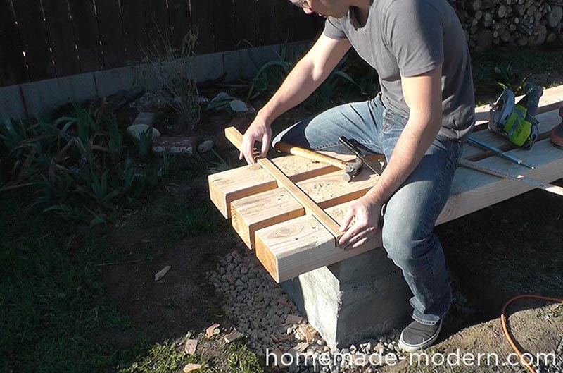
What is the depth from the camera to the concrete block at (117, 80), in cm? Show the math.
Edges: (95, 85), (136, 77)
Physical size parallel to the image plane ~ 34.3 cm
Size in pixels = sqrt((136 - 95)**2 + (85 - 77)**2) = 42 px
Focal length ~ 550 px
Distance = focal length * physical size / size in pixels = 550 * 34.3 / 42 = 449.2 cm
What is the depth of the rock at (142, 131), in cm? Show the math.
Edges: (127, 132), (158, 130)
Physical size parallel to the image plane ~ 22.0 cm
Size in pixels = sqrt((158 - 127)**2 + (132 - 130)**2) = 31 px
Distance = focal length * physical size / size in pixels = 550 * 22.0 / 31 = 390.3 cm
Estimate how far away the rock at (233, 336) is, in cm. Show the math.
Edges: (224, 341), (243, 333)
Physical size parallel to the image plane ~ 9.3 cm
Size in pixels = sqrt((243 - 224)**2 + (341 - 333)**2) = 21 px
Distance = focal length * physical size / size in pixels = 550 * 9.3 / 21 = 243.6 cm
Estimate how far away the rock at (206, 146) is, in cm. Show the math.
Edges: (197, 150), (214, 143)
Physical size parallel to the image plane ~ 12.7 cm
Size in pixels = sqrt((214 - 197)**2 + (150 - 143)**2) = 18 px
Distance = focal length * physical size / size in pixels = 550 * 12.7 / 18 = 388.1 cm
